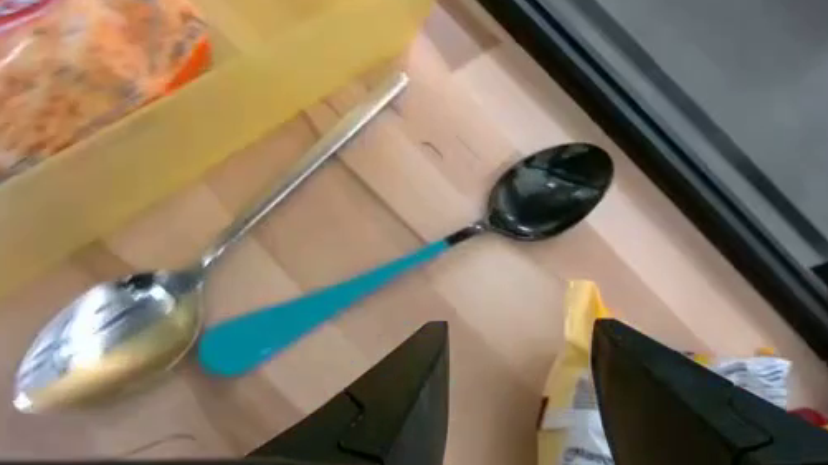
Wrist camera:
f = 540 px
Would moving the gripper rightward in the image take it from the small yellow-white snack packet located at column 579, row 444 toward the teal-handled spoon located at column 448, row 235? no
If the silver spoon located at column 111, row 328 drifted to the right in the image and the teal-handled spoon located at column 448, row 235 didn't move, would the two get closer horizontally? yes
If you removed whichever of the silver spoon located at column 111, row 328 or the small yellow-white snack packet located at column 579, row 444 is further left in the image, which would remain? the small yellow-white snack packet
